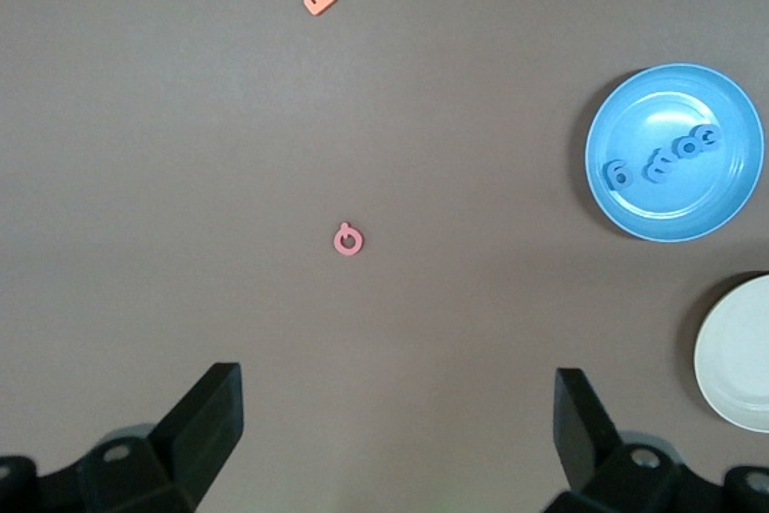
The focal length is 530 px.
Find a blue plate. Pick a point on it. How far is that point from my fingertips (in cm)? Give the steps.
Where the fingertips would meet: pixel (399, 392), depth ≈ 16.4 cm
Blue plate: pixel (718, 103), depth ≈ 58.8 cm
Ahead = object depth - fingertip depth = 58.8 - 16.4 = 42.4 cm
Right of the fingertips ≈ 32.8 cm
Down from the fingertips ≈ -15.9 cm
Total distance = √(ahead² + right² + down²) = √(42.4² + 32.8² + (-15.9)²) = 55.9 cm
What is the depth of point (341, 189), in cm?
61.9
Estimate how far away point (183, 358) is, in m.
0.650
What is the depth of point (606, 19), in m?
0.590
